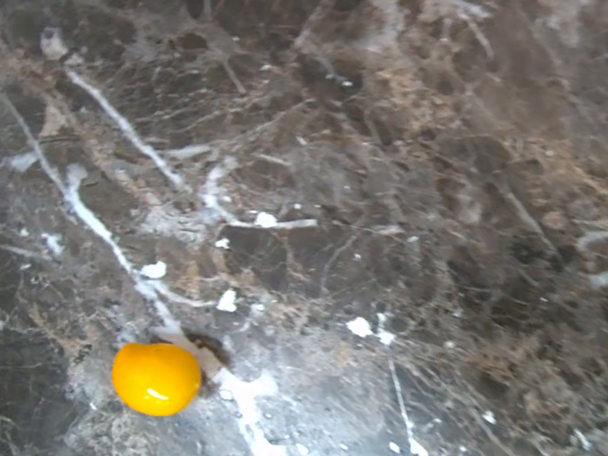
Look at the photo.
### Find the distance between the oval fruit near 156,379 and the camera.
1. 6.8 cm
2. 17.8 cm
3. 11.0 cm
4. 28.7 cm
2

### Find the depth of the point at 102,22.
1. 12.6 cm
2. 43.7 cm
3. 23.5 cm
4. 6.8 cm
3

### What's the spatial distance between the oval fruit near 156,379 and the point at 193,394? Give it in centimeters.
1.6 cm

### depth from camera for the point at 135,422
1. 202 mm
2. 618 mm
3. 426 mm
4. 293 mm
1

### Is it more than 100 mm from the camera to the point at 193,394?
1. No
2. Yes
2

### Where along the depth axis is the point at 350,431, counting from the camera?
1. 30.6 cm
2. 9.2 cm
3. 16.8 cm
3

